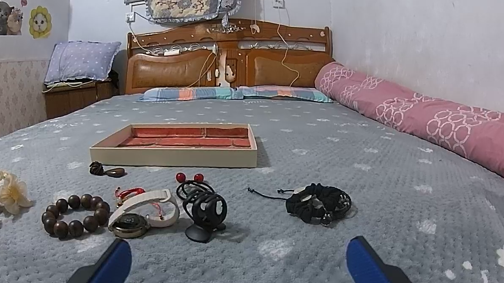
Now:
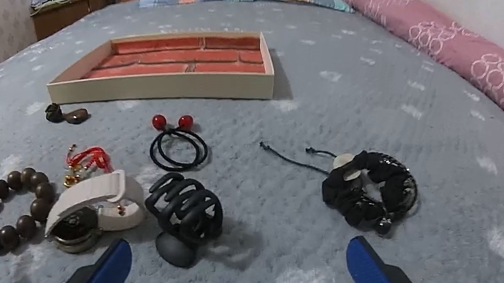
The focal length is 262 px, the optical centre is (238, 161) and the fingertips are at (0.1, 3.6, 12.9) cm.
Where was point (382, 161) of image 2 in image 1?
[324, 187]
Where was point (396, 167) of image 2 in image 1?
[333, 189]
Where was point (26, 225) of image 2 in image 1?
[91, 222]
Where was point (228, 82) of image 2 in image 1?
[225, 154]
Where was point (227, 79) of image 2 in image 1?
[224, 152]
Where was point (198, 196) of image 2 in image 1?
[214, 196]
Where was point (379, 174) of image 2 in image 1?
[322, 194]
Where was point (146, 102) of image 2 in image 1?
[168, 168]
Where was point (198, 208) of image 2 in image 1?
[214, 201]
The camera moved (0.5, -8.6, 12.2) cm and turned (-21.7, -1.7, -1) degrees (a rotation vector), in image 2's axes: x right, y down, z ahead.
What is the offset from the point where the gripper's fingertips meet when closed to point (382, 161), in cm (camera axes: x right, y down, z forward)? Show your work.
Match in image 1: (324, 187)
Lens distortion: large, but it has little effect on this depth
Without the rotation = (324, 187) rotated by (21.7, 1.7, 1) degrees = (336, 87)
Parallax in y = 87 − 161 = -74 px
Pixels from centre = 87 − 161 = -74 px
Depth = (focal length × move down − pixels from centre × move ahead) ÷ parallax = (262 × (-8.6) − (-74) × 12.2) ÷ (-74) = (-2253.2 − (-902.8)) ÷ (-74) = -1350.4 ÷ (-74) = 18.2 cm
Right of the camera ≈ 11.2 cm
Down from the camera ≈ -0.1 cm
From the fingertips = (right, down, depth) − fingertips = (11.2, -0.1, 18.2) − (0.1, 3.6, 12.9) = (11.1, -3.7, 5.3) cm
If I closed now, would that point be between the fingertips? no
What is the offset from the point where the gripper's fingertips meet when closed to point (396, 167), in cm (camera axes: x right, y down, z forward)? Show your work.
Match in image 1: (333, 189)
Lens distortion: large, but it has little effect on this depth
Without the rotation = (333, 189) rotated by (21.7, 1.7, 1) degrees = (345, 89)
Parallax in y = 89 − 167 = -78 px
Pixels from centre = 89 − 161 = -72 px
Depth = (focal length × move down − pixels from centre × move ahead) ÷ parallax = (262 × (-8.6) − (-72) × 12.2) ÷ (-78) = (-2253.2 − (-878.4)) ÷ (-78) = -1374.8 ÷ (-78) = 17.6 cm
Right of the camera ≈ 12.3 cm
Down from the camera ≈ 0.5 cm
From the fingertips = (right, down, depth) − fingertips = (12.3, 0.5, 17.6) − (0.1, 3.6, 12.9) = (12.2, -3.1, 4.7) cm
If I closed now, would that point be between the fingertips? no
